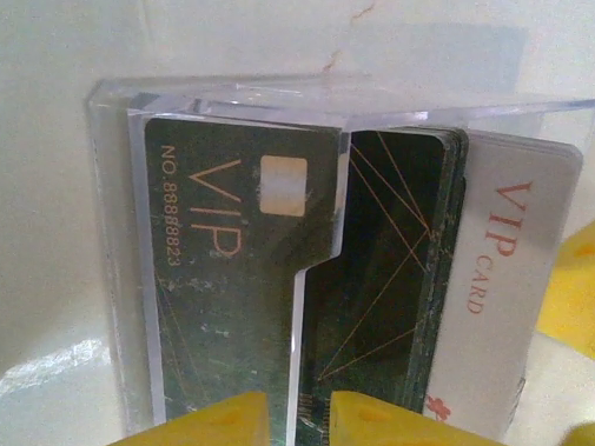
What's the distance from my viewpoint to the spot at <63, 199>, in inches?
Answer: 3.4 in.
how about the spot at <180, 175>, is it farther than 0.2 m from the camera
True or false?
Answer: False.
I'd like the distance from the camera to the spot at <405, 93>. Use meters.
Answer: 0.177 m.
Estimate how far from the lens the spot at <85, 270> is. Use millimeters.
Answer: 93 mm.
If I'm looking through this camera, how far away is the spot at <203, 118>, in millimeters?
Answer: 83 mm.
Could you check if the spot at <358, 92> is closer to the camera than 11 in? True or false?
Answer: True.
